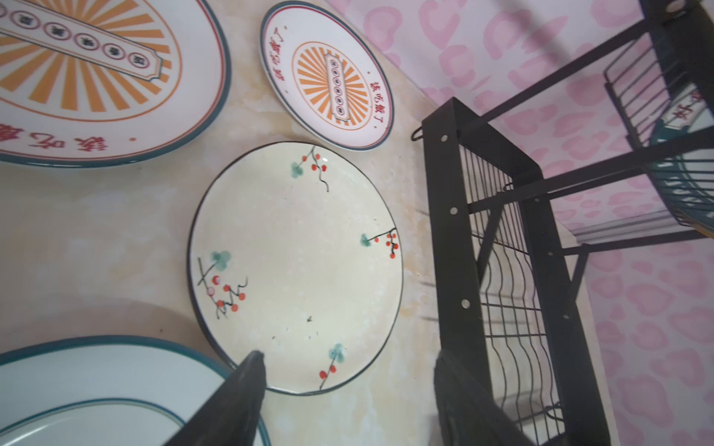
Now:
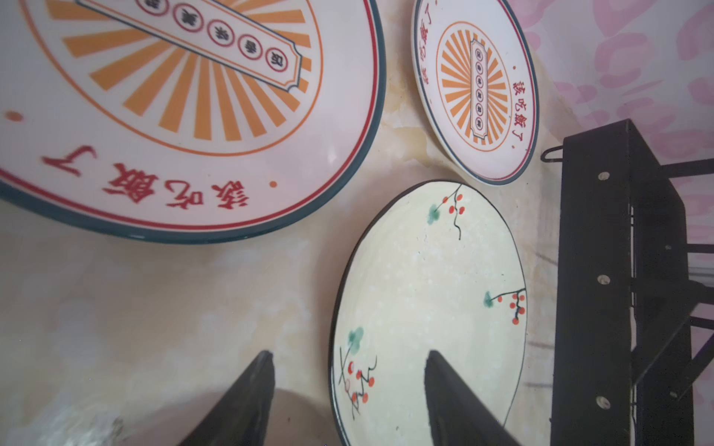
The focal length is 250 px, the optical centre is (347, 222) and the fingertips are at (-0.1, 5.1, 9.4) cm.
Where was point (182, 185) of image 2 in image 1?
[46, 136]
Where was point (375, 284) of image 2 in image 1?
[240, 220]
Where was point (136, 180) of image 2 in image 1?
[2, 129]
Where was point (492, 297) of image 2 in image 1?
[369, 238]
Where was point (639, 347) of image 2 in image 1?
[480, 255]
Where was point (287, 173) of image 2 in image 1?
[146, 133]
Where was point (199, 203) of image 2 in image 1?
[60, 146]
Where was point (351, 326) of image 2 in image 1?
[215, 248]
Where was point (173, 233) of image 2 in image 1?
[31, 159]
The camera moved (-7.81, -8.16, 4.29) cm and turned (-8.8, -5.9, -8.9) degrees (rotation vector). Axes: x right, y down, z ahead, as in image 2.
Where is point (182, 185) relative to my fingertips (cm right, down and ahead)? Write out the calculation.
Same point in image 1: (46, 136)
Lens distortion: small
Without the rotation = (46, 136) rotated by (8.8, 5.9, 8.9) degrees = (101, 59)
Parallax in y = 59 - 185 = -126 px
Pixels from centre = 59 - 222 = -163 px
Depth = (focal length * move down - pixels from centre * move ahead) / parallax = (250 * (-8.16) - (-163) * 4.29) / (-126) = (-2040 - (-699.27)) / (-126) = -1340.73 / (-126) = 10.6 cm
Right of the camera = (x - centre x) * depth / focal length = (182 - 347) * 10.6 / 250 = -7.0 cm
Down from the camera = (y - centre y) * depth / focal length = (185 - 222) * 10.6 / 250 = -1.6 cm
Offset = (right, down, depth) - fingertips = (-7.0, -1.6, 10.6) - (-0.1, 5.1, 9.4) = (-6.9, -6.7, 1.2) cm
Between the fingers? no
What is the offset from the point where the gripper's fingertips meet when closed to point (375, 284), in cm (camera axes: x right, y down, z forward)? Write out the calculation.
Same point in image 1: (240, 220)
Lens distortion: small
Without the rotation = (240, 220) rotated by (8.8, 5.9, 8.9) degrees = (272, 168)
Parallax in y = 168 - 284 = -116 px
Pixels from centre = 168 - 222 = -54 px
Depth = (focal length * move down - pixels from centre * move ahead) / parallax = (250 * (-8.16) - (-54) * 4.29) / (-116) = (-2040 - (-231.66)) / (-116) = -1808.34 / (-116) = 15.6 cm
Right of the camera ≈ 1.8 cm
Down from the camera ≈ 3.6 cm
Offset = (right, down, depth) - fingertips = (1.8, 3.6, 15.6) - (-0.1, 5.1, 9.4) = (1.9, -1.5, 6.2) cm
Between the fingers? no
